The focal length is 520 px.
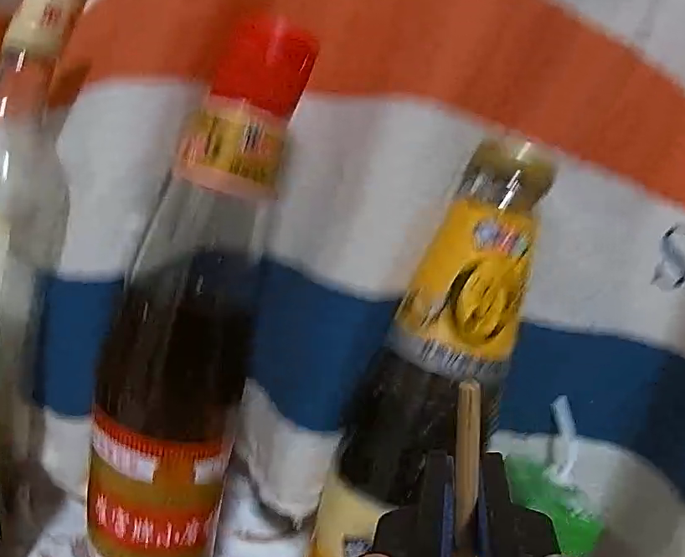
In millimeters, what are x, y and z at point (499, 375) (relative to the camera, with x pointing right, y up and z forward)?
(59, -37, 187)

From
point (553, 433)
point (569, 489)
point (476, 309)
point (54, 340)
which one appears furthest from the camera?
point (553, 433)

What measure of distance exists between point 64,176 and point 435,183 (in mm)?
154

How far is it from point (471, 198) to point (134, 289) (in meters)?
0.130

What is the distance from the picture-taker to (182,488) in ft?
0.600

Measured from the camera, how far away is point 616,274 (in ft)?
0.780

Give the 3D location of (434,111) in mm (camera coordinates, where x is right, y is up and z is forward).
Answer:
(33, 65, 192)

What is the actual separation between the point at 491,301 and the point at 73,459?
203mm

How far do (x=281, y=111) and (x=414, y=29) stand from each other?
0.065 m

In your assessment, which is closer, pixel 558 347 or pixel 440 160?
pixel 440 160

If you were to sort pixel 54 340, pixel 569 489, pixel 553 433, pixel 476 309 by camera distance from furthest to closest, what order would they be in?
pixel 553 433 > pixel 569 489 > pixel 54 340 > pixel 476 309

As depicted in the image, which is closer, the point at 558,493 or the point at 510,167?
the point at 510,167

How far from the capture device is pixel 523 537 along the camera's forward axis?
0.261 ft

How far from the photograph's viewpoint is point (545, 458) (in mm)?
255

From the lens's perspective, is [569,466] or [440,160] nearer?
[440,160]

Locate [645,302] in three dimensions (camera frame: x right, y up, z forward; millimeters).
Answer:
(162, -11, 243)

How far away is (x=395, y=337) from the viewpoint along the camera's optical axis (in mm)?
195

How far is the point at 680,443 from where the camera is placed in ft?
0.674

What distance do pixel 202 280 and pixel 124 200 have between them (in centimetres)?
5.0

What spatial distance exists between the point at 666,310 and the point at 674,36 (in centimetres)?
15.2

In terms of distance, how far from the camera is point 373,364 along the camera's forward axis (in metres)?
0.202

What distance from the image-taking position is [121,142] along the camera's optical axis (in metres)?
0.189

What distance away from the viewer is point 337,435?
21.6 centimetres
